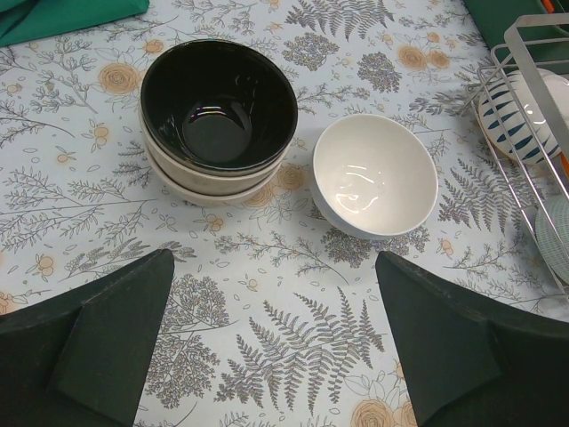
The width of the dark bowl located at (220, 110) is 0.11 meters.
